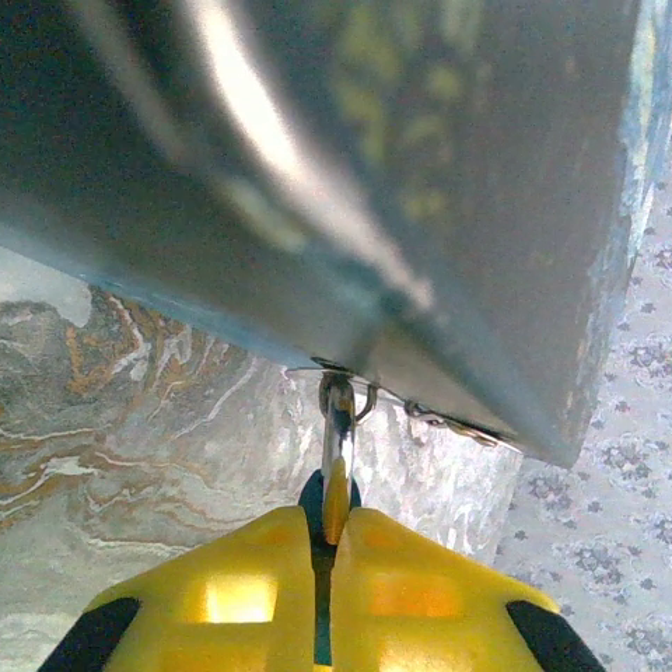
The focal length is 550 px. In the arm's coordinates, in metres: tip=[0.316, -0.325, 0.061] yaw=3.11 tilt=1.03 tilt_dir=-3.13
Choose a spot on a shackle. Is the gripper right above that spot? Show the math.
Shackle: at (336, 413)
Spot straight below the gripper: (138, 462)
Gap right in the image ≈ 0.007 m
Gap up in the image ≈ 0.022 m
Image right, in the arm's axes = (cos(yaw), sin(yaw)) = (cos(3.11), sin(3.11)) = (-1.000, 0.032)
Image up, in the arm's axes = (-sin(yaw), cos(yaw)) = (-0.032, -1.000)
Move = gap right · image right + gap up · image up = 0.007 · (-1.000, 0.032) + 0.022 · (-0.032, -1.000) = (-0.008, -0.022) m
New position = tip + move = (0.316, -0.325) + (-0.008, -0.022) = (0.308, -0.347) m
Distance to move = √((-0.008)² + (-0.022)²) = 0.023 m
Lined up (within 0.02 m)? 0.023 ≥ 0.02, so no
